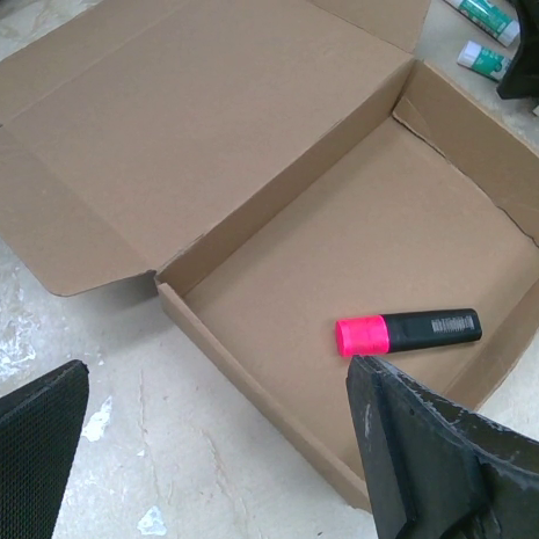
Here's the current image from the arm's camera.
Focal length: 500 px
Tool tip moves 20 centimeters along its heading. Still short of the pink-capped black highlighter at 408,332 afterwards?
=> No.
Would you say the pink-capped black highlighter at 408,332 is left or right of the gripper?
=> Right.
